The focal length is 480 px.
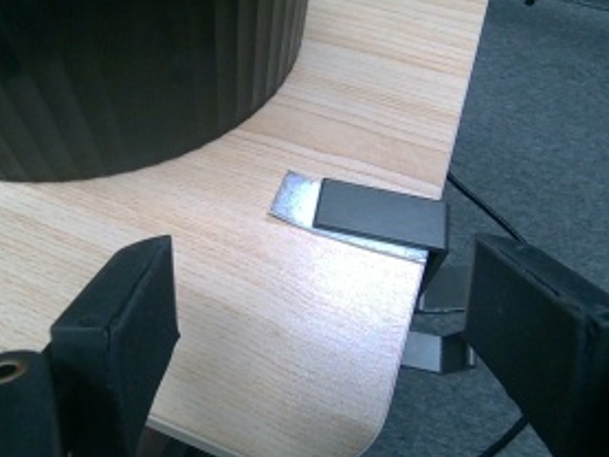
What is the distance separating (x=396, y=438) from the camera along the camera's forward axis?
744 mm

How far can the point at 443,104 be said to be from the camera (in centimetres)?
20.3

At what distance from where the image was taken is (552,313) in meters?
0.07

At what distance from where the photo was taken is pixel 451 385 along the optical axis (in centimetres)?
80.0

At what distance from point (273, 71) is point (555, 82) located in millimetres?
1320

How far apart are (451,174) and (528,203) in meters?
0.17

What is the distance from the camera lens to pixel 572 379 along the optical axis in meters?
0.07

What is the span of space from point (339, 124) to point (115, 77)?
0.289 ft

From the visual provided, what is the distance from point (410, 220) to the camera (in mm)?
163

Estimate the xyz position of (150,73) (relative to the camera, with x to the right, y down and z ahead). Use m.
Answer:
(-0.046, -0.046, 0.140)

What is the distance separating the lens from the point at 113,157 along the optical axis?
0.16 metres

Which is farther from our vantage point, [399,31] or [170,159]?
[399,31]

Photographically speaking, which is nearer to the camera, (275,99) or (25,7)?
(25,7)

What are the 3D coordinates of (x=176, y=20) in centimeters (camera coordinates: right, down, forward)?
(-3.6, -5.8, 13.3)

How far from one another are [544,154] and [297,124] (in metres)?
1.09

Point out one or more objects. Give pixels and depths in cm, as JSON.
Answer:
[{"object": "metal clamp", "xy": [372, 220], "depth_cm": 16.2}]

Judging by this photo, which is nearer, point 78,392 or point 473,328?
point 78,392

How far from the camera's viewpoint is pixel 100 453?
0.07 meters
